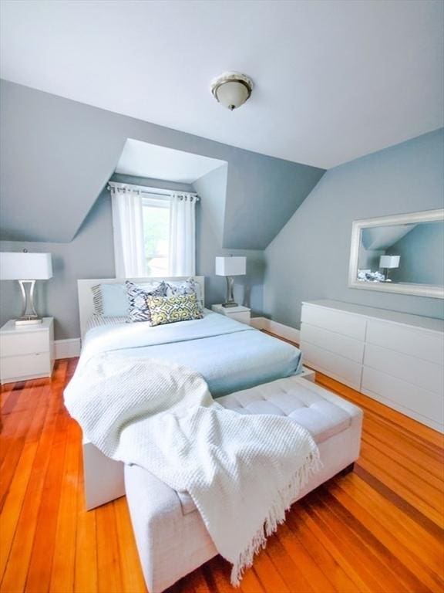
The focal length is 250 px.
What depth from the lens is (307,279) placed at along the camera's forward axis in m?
3.51

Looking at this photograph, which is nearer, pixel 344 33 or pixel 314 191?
pixel 344 33

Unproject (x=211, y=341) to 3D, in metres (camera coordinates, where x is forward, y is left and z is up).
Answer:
(2.06, 0.09, -0.37)

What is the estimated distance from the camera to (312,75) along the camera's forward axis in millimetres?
1491

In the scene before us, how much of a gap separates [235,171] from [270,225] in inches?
46.6

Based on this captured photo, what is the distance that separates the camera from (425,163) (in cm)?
219

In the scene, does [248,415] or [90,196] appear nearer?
[248,415]

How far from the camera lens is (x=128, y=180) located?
10.3 feet

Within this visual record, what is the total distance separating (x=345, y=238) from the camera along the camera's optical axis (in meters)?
2.94

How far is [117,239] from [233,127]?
6.07 feet

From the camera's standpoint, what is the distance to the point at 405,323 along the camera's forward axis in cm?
205

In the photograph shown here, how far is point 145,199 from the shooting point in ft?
10.7

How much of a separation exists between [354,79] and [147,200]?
8.19 ft

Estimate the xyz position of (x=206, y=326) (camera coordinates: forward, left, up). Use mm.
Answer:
(2428, 152, -294)

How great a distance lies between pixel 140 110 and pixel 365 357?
2786 mm

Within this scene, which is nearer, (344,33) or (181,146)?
(344,33)

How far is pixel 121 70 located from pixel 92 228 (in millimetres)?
1882

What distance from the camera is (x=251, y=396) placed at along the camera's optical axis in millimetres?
1540

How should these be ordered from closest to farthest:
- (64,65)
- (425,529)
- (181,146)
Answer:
(425,529) → (64,65) → (181,146)

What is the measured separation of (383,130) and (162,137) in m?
1.87

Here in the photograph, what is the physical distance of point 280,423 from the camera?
3.93 ft

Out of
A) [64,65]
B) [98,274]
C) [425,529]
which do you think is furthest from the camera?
[98,274]

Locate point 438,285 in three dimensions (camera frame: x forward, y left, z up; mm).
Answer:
(2158, -1854, 96)
